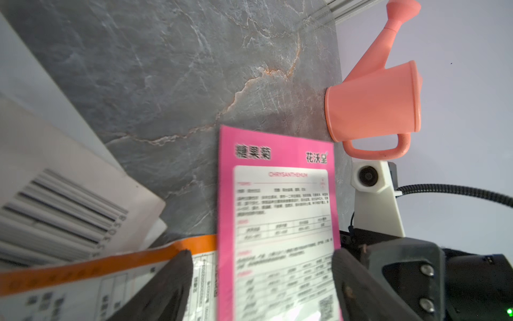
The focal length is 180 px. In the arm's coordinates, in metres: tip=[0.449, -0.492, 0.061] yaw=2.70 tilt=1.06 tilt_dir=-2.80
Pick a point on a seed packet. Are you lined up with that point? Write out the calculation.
Seed packet: at (280, 199)
Where the gripper would land, going straight down: (224, 250)
Offset right in the image ≈ 0.032 m
Offset up in the image ≈ 0.029 m
Image right, in the arm's axes = (cos(yaw), sin(yaw)) = (cos(2.70), sin(2.70)) = (-0.904, 0.427)
Image up, in the arm's axes = (-sin(yaw), cos(yaw)) = (-0.427, -0.904)
Move = offset right * image right + offset up * image up = 0.032 * (-0.904, 0.427) + 0.029 * (-0.427, -0.904) = (-0.041, -0.013) m
New position = tip + move = (0.449, -0.492) + (-0.041, -0.013) = (0.408, -0.505) m
Length of the move = sqrt((-0.041)^2 + (-0.013)^2) = 0.043 m
Lined up (within 0.02 m)? 0.043 >= 0.02, so no
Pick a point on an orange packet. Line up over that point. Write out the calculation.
Orange packet: at (111, 264)
Where the gripper would land, going straight down: (224, 250)
Offset right in the image ≈ -0.056 m
Offset up in the image ≈ 0.006 m, after correcting for the viewing angle (in raw pixels, the point is below the landing spot)
Image right, in the arm's axes = (cos(yaw), sin(yaw)) = (cos(2.70), sin(2.70)) = (-0.904, 0.427)
Image up, in the arm's axes = (-sin(yaw), cos(yaw)) = (-0.427, -0.904)
Move = offset right * image right + offset up * image up = -0.056 * (-0.904, 0.427) + 0.006 * (-0.427, -0.904) = (0.048, -0.029) m
New position = tip + move = (0.449, -0.492) + (0.048, -0.029) = (0.497, -0.521) m
Length of the move = sqrt(0.048^2 + (-0.029)^2) = 0.056 m
Lined up already (within 0.02 m)? 0.056 >= 0.02, so no
